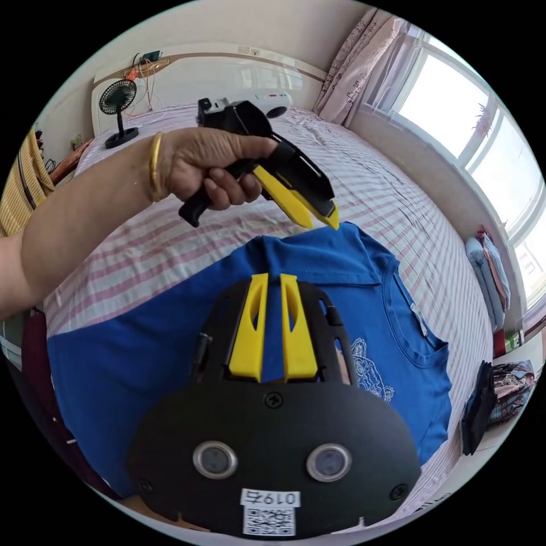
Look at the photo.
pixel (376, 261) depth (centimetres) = 34.1
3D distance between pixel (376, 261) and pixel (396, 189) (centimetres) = 78.1
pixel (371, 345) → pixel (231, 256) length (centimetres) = 29.4
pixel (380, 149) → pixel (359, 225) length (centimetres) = 197.2
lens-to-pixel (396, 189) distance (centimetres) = 70.7
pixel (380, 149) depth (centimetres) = 131.7
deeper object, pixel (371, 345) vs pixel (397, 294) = pixel (397, 294)
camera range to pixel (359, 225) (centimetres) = 42.3
